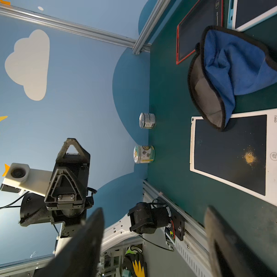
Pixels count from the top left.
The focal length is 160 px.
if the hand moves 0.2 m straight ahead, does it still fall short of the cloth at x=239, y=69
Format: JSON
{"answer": true}

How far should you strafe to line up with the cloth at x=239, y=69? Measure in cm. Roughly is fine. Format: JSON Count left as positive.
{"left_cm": -18}

